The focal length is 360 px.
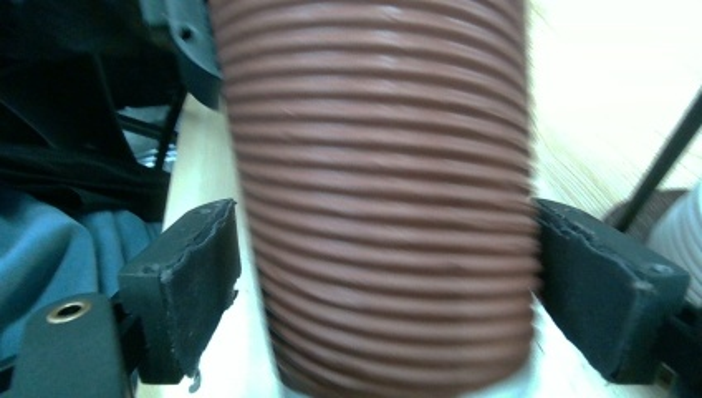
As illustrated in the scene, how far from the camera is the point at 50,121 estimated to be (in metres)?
0.344

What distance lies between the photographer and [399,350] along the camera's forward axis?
0.069 meters

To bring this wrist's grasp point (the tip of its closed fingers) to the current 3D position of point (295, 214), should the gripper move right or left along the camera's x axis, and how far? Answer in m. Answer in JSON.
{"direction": "left", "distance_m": 0.020}

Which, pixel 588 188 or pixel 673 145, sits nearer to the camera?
pixel 673 145

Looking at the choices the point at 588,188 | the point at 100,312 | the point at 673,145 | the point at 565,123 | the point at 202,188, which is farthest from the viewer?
the point at 202,188

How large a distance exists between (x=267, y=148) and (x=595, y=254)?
0.227 ft

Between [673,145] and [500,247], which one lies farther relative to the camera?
[673,145]

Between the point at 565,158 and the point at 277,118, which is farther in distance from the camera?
the point at 565,158

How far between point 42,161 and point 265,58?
0.273 meters

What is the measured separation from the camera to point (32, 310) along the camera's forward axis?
0.630 ft

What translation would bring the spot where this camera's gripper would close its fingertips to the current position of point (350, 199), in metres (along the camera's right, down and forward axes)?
(-0.009, -0.008, -0.044)

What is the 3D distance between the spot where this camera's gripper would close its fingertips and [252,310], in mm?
127

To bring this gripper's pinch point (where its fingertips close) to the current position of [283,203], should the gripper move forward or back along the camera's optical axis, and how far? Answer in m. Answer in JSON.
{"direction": "back", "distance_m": 0.036}

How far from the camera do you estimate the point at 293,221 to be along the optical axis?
0.075m

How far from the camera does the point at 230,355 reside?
0.633 feet

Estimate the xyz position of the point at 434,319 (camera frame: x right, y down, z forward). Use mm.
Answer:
(16, 22, 67)

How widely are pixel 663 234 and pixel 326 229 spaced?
6.57 inches

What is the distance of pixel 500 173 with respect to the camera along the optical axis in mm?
65

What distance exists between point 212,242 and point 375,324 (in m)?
0.037

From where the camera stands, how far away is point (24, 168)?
252mm

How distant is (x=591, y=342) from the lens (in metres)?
0.071

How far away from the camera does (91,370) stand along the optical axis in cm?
4.7

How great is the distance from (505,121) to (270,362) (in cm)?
17.1

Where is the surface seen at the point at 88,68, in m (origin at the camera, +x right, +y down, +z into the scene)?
(-0.242, -0.122, 0.330)

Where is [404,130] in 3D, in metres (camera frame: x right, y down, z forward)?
(0.009, -0.011, 0.058)

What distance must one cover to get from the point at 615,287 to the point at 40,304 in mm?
257

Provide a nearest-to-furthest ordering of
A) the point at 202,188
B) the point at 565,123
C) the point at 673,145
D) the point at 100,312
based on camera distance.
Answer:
the point at 100,312 < the point at 673,145 < the point at 565,123 < the point at 202,188
